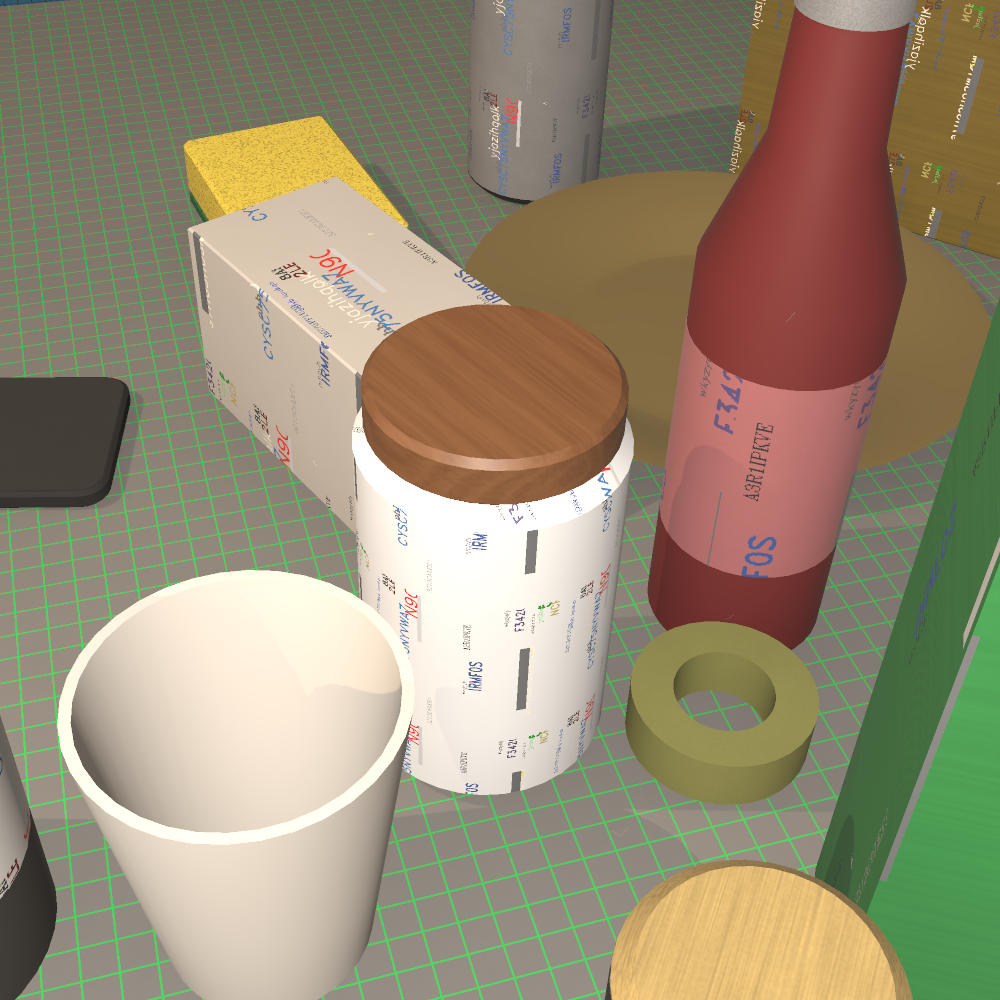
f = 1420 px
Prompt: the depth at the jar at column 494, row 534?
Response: 0.354 metres

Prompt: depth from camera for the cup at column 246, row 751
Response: 0.398 metres

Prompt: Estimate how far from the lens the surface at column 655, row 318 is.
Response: 0.618 metres

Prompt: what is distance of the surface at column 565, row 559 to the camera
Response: 0.368 metres

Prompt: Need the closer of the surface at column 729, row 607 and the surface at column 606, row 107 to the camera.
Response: The surface at column 729, row 607

